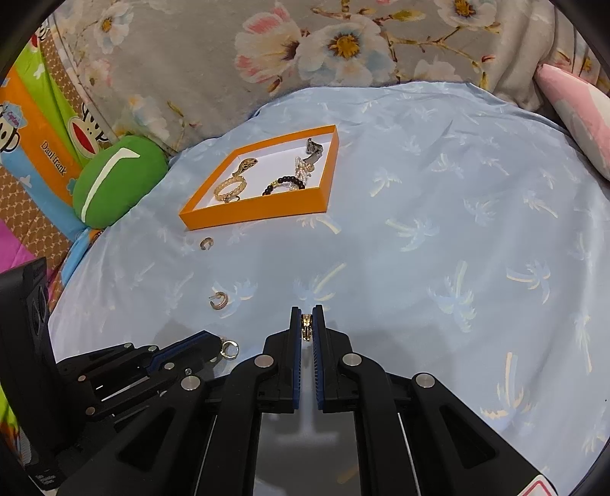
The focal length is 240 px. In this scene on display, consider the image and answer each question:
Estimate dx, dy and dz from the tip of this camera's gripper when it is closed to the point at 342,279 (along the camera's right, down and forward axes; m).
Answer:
(0.027, -0.018, 0.056)

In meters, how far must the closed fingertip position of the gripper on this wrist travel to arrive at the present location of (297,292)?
0.062

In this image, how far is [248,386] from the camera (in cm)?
6.6

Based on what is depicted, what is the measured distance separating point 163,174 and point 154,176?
0.102 feet

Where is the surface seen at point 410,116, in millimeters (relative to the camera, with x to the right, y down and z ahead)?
(186, -249, 338)

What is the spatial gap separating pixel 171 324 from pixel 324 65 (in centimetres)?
57.6

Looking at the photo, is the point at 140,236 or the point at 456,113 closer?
the point at 456,113

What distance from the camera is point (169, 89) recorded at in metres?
0.439

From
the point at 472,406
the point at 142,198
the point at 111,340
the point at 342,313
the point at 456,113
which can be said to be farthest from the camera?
the point at 142,198

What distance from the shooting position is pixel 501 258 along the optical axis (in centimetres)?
14.7

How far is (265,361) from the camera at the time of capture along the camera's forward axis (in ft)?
0.257

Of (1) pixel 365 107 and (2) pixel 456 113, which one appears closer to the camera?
(2) pixel 456 113

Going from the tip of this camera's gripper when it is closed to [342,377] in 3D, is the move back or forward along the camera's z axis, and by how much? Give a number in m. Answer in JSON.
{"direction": "back", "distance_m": 0.054}

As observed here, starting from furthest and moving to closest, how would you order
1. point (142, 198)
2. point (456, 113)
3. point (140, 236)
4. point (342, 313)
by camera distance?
1. point (142, 198)
2. point (140, 236)
3. point (456, 113)
4. point (342, 313)

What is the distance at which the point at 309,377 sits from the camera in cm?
14.1

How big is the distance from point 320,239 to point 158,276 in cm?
21.5

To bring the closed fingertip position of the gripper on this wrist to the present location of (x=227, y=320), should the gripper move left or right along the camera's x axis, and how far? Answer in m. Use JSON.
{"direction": "left", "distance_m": 0.069}

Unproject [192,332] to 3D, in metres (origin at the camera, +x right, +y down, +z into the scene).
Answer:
(-0.104, 0.069, 0.190)

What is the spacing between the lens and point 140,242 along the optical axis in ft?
1.162

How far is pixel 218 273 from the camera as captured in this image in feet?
0.765

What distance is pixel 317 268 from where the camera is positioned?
201mm

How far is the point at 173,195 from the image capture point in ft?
1.454

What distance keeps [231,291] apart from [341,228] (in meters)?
0.121

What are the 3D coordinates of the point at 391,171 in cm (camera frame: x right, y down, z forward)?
(10.6, -10.6, 26.9)

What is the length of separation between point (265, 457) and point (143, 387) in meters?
0.085

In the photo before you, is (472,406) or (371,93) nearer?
(472,406)

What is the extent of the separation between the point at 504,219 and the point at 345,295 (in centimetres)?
17.8
